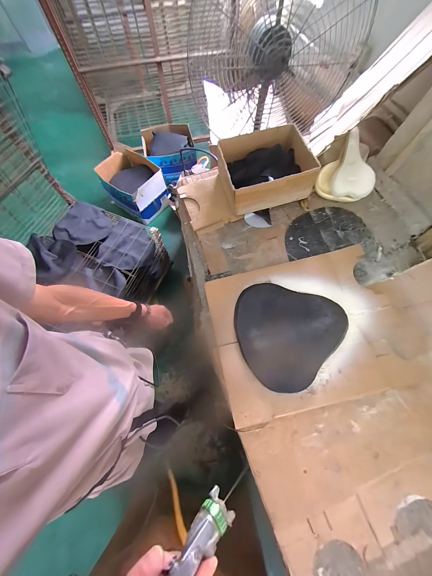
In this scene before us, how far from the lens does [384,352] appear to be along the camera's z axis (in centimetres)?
65.0

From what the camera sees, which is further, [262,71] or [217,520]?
[262,71]

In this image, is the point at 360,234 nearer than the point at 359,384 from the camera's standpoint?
No

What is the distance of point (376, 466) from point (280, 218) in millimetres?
855

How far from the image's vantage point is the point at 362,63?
3.580 feet

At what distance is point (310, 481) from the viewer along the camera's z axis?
21.81 inches

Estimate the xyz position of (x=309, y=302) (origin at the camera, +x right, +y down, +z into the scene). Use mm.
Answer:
(326, 51, 706)

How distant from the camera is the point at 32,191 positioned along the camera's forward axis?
1.120 m

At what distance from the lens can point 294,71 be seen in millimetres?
820

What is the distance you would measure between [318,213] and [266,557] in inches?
68.49

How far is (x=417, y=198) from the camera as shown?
76.6 cm

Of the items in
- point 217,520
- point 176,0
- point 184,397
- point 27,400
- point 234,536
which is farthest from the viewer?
point 176,0

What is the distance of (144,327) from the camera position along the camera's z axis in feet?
4.610

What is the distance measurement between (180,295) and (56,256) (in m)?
0.773

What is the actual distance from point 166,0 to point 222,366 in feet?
8.889

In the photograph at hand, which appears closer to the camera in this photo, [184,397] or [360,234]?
[360,234]

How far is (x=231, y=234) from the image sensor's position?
83.3 centimetres

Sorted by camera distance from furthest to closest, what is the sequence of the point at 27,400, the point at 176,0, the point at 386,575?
the point at 176,0
the point at 386,575
the point at 27,400

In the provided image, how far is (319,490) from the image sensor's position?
547mm

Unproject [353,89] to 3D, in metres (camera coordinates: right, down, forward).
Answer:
(0.588, -0.849, 0.867)

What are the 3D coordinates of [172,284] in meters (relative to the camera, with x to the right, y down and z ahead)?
(-0.324, -0.027, 1.511)

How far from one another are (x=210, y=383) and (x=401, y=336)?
1.089m

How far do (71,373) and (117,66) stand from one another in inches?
99.26
